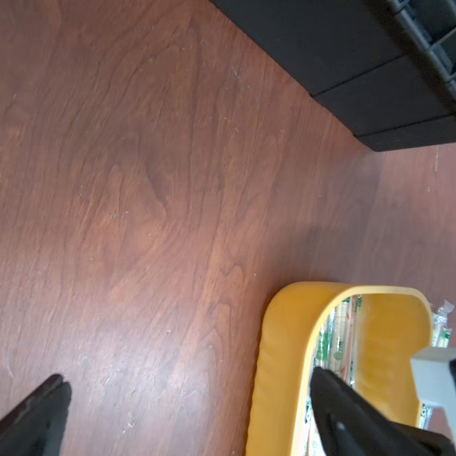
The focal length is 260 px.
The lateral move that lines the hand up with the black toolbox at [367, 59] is 12.0 cm right.
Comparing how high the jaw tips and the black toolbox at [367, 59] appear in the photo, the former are lower.
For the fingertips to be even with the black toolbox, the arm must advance 14.7 cm.
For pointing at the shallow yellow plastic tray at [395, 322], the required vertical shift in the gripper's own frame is down.
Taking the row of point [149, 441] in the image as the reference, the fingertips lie above it.
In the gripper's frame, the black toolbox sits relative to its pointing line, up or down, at 10.8 cm up.
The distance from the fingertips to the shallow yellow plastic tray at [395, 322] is 26.5 cm.
